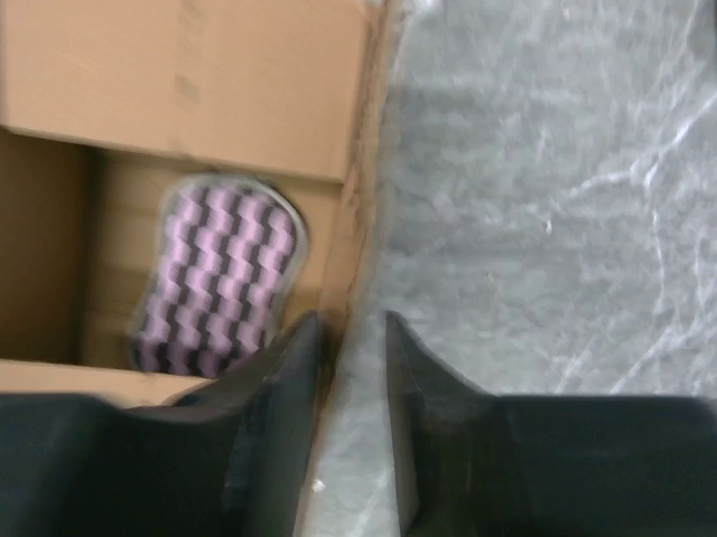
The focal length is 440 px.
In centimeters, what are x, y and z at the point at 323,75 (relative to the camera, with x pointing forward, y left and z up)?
(19.6, 2.0, 8.5)

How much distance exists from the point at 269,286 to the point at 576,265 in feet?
0.765

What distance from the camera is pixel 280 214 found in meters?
0.281

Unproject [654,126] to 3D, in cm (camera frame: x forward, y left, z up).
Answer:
(33.6, -22.1, 10.7)

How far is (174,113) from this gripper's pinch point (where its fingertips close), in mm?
124

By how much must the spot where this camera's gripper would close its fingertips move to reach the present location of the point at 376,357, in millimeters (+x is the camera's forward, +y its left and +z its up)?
(178, -13, -49)

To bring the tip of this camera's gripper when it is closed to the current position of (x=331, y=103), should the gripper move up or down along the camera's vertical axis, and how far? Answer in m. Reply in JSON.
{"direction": "up", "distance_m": 0.092}

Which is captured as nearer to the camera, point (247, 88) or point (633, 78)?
point (247, 88)

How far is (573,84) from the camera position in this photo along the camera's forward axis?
1.054 ft

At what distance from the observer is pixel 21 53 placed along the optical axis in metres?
0.179

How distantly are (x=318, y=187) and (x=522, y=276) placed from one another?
168 millimetres

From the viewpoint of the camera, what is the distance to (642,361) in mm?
362

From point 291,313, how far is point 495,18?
249mm

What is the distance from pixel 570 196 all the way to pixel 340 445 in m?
0.257

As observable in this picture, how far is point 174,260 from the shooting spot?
0.266m

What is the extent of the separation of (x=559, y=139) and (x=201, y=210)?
25.8cm

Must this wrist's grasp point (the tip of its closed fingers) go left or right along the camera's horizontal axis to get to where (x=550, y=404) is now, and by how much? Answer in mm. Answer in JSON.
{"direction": "right", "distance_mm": 19}

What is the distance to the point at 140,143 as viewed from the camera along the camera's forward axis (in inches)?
7.56

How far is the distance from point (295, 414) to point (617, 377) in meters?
0.349

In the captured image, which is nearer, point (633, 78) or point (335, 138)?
point (335, 138)

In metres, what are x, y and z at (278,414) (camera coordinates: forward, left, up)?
(0.082, 0.017, -0.028)

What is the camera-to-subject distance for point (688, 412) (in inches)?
1.33

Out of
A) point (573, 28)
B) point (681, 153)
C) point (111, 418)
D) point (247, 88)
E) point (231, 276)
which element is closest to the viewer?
point (111, 418)

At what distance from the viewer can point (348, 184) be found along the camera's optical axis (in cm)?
20.2

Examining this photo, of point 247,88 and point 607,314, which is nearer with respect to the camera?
point 247,88

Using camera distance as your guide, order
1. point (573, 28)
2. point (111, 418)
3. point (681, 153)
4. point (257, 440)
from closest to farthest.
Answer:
point (111, 418) → point (257, 440) → point (573, 28) → point (681, 153)

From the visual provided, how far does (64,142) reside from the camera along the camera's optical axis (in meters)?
0.244
